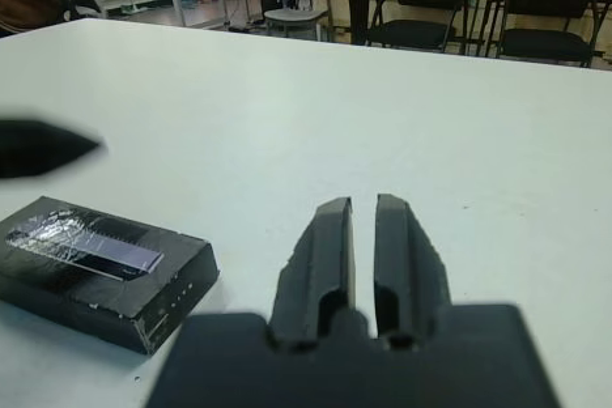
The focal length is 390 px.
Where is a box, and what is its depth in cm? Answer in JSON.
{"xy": [120, 280], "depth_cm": 18.2}
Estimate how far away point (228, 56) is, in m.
0.615
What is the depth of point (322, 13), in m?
2.574
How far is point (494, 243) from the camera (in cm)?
25.1
